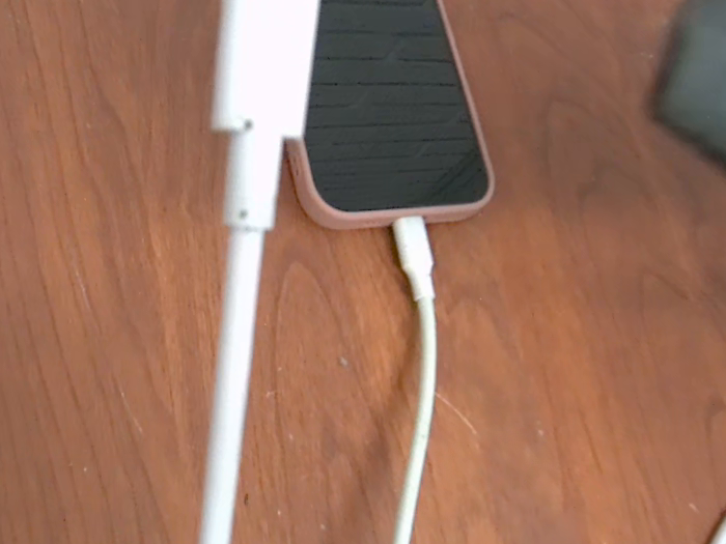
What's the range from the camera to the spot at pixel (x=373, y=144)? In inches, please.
Its depth is about 9.8 inches.
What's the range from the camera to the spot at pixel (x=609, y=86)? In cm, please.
Maybe 32.6 centimeters.
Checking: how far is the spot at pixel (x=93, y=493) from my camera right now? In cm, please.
I'd say 17.7 centimeters.
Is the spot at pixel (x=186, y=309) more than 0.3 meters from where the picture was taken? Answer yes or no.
no
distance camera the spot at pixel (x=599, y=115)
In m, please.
0.317 meters.
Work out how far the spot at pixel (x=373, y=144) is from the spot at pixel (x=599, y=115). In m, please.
About 0.115 meters, straight-line.
